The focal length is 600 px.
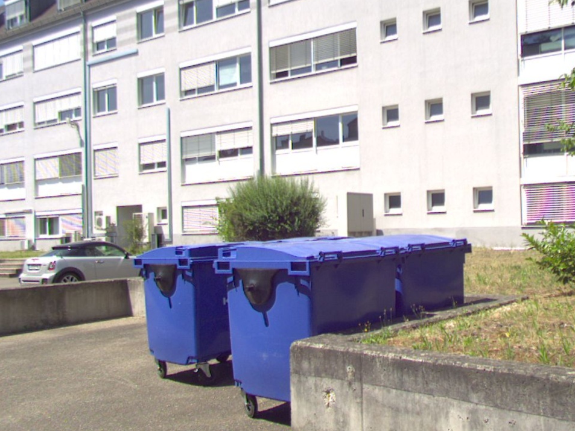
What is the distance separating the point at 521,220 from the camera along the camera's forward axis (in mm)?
18342

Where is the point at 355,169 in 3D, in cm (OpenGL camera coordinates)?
(258, 165, -2219)

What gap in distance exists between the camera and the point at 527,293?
5.98 m

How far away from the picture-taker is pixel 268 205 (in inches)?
722

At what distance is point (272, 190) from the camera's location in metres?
18.7

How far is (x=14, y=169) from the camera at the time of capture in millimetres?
36441

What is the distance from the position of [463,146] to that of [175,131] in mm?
13943

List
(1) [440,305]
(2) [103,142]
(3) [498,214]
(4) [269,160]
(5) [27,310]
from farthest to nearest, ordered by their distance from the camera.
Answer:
1. (2) [103,142]
2. (4) [269,160]
3. (3) [498,214]
4. (5) [27,310]
5. (1) [440,305]

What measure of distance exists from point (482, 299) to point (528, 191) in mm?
13350

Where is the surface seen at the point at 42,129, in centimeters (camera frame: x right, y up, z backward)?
(-1319, 453, -3470)

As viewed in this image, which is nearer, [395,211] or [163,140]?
[395,211]

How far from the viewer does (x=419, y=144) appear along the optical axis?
20552 mm

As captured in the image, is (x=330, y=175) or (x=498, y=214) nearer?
(x=498, y=214)

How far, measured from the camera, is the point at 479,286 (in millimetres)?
6714

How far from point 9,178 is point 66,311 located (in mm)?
29475

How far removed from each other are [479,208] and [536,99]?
3850 mm

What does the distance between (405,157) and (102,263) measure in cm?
1049

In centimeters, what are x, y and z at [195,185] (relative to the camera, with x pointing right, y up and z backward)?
(-396, 129, -2729)

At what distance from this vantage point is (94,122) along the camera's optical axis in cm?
3181

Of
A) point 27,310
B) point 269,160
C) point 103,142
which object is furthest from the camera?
point 103,142

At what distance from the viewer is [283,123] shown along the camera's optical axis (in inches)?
959

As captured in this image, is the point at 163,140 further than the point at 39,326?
Yes

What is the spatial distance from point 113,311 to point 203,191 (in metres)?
16.5
